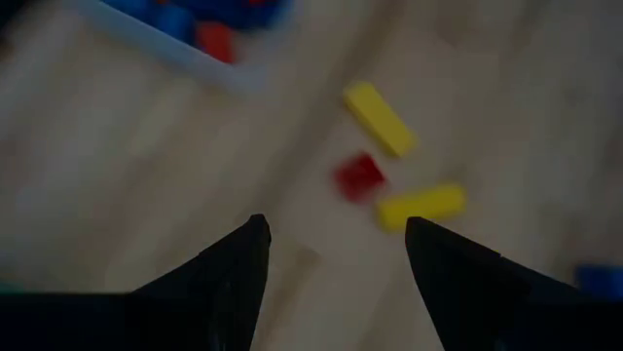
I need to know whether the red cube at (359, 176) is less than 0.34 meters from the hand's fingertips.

Yes.

